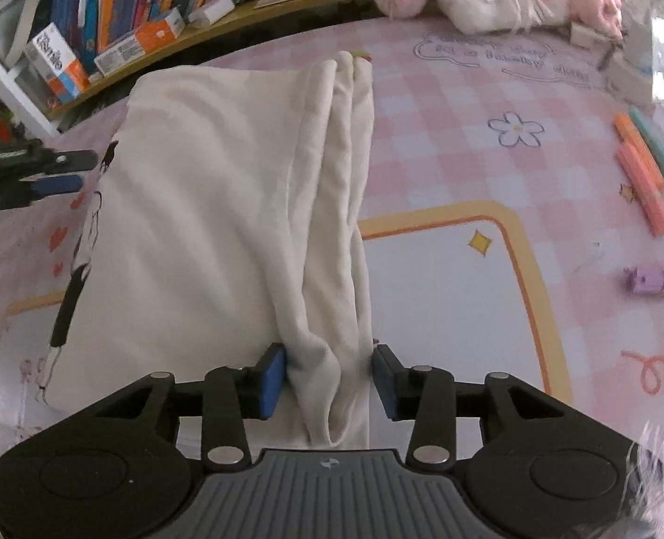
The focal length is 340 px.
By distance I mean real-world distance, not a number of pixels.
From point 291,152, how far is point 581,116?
0.230m

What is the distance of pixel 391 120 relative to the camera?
24.3 cm

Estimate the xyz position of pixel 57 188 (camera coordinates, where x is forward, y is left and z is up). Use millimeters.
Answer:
(216, 226, 67)

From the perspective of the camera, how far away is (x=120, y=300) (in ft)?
0.566

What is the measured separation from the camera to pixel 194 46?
0.424 m

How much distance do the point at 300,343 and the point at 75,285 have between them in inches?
6.74

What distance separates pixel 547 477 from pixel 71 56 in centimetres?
68.8

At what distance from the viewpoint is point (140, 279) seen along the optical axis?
175 millimetres

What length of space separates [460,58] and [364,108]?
0.154m

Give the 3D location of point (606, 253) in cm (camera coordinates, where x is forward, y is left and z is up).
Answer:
(15.8, -16.0, 0.9)

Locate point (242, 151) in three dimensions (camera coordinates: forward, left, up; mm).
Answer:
(204, 56, 74)

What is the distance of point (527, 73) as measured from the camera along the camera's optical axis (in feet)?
0.795

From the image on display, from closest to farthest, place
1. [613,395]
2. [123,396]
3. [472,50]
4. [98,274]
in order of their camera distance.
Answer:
[123,396]
[613,395]
[98,274]
[472,50]

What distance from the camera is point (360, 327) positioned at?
14.7 centimetres

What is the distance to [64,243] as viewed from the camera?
0.283 metres

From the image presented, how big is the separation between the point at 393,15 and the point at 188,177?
0.312 m

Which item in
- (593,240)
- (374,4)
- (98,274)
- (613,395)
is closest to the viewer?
(613,395)

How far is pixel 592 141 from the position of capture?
194mm

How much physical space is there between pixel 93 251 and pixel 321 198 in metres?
0.159

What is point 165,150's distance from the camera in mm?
220

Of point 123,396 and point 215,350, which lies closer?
point 123,396

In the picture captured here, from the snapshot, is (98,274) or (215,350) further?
(98,274)

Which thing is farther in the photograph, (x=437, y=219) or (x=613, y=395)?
(x=437, y=219)
